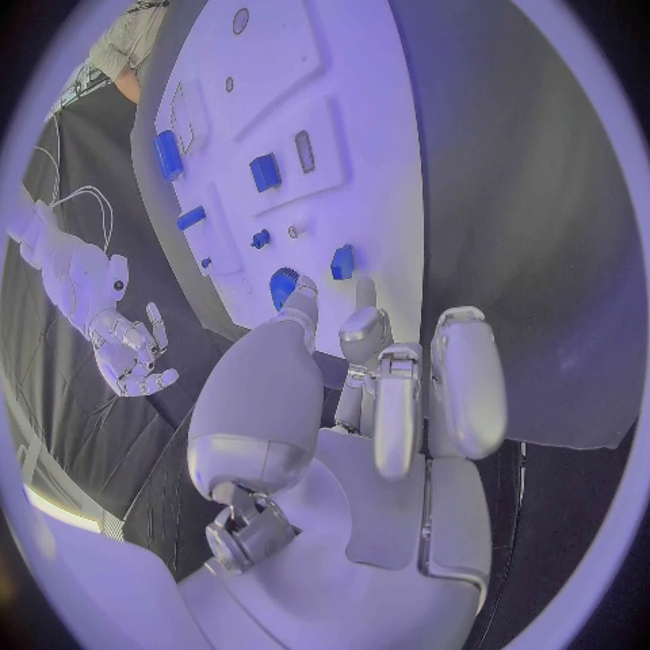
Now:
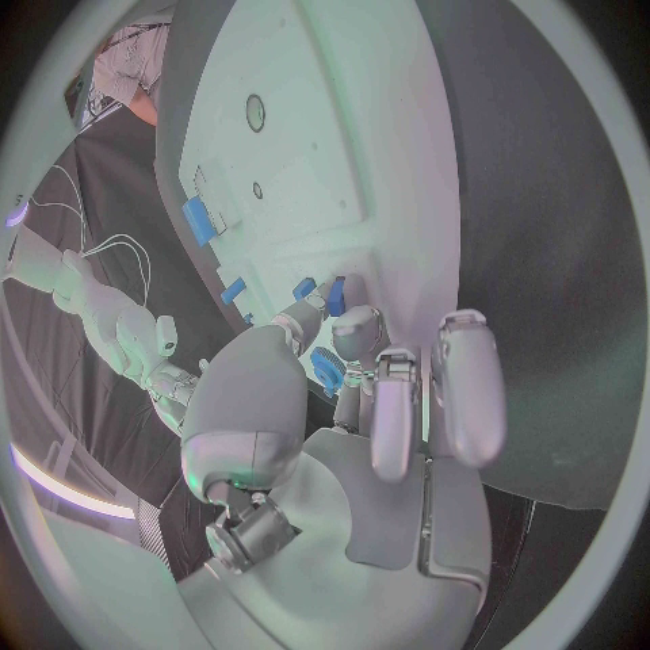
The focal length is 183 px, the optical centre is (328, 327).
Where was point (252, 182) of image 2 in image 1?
[226, 78]
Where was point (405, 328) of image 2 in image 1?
[369, 180]
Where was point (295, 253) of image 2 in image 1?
[258, 141]
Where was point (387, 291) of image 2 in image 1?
[348, 138]
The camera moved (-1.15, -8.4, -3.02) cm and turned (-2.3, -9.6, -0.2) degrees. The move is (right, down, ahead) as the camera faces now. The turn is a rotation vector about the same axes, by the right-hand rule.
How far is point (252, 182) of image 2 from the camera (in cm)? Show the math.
Same point in image 1: (226, 78)
Lens distortion: too large to triangulate
Depth by eye ≈ 12.6 cm
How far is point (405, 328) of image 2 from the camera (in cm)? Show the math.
Same point in image 1: (369, 180)
Lens distortion: too large to triangulate
Depth by eye ≈ 12.7 cm
